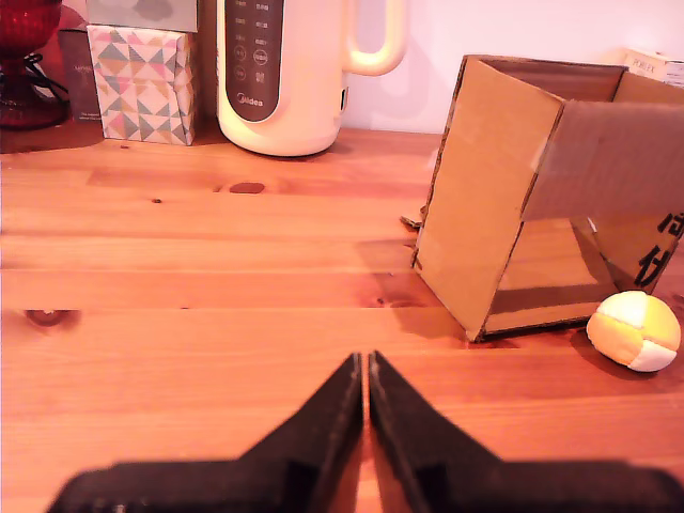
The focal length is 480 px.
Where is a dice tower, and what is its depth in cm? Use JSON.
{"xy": [486, 204], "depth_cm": 30.2}
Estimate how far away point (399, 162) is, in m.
0.594
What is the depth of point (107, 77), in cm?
52.6
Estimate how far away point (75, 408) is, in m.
0.258
